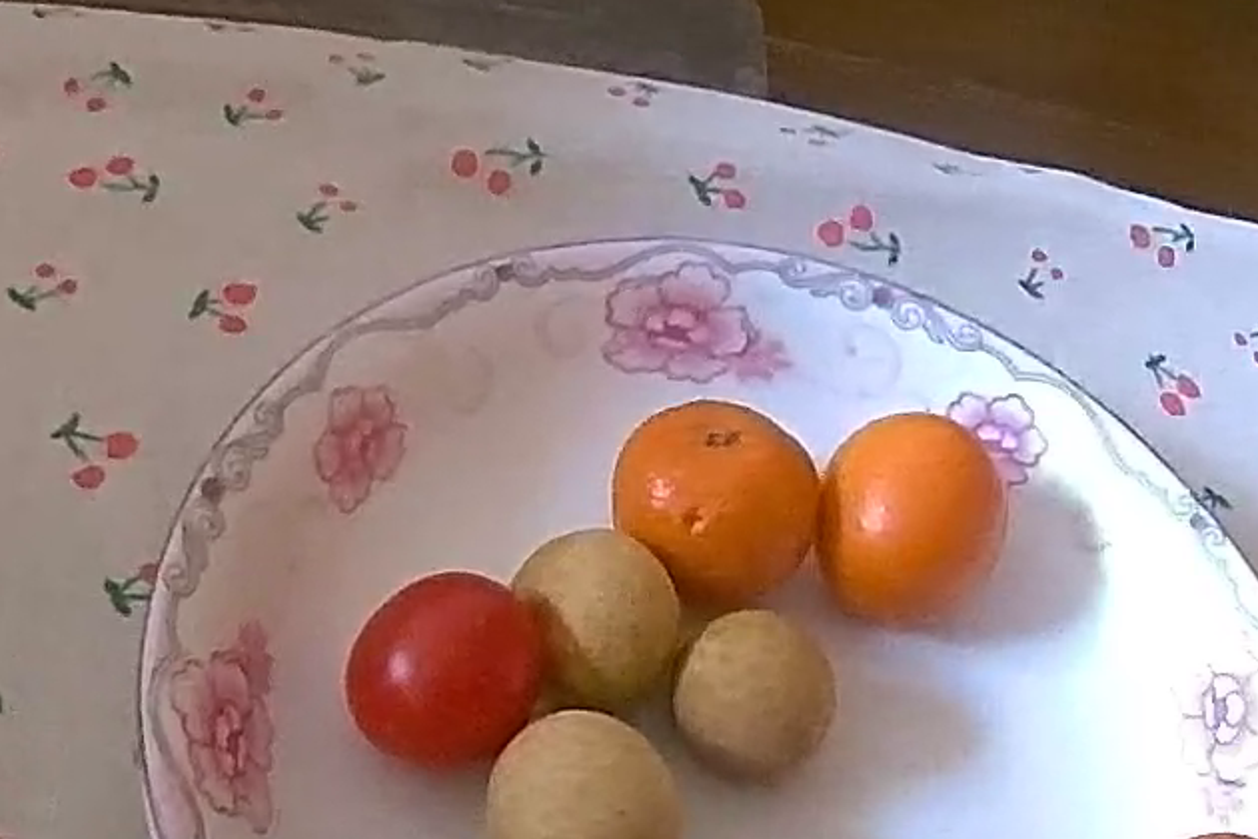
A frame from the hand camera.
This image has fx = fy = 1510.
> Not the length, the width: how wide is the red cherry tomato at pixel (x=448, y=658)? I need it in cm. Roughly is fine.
3 cm
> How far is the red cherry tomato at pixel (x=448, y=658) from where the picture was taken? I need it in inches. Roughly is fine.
8 in
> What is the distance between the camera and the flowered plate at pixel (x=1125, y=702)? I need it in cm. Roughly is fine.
25 cm
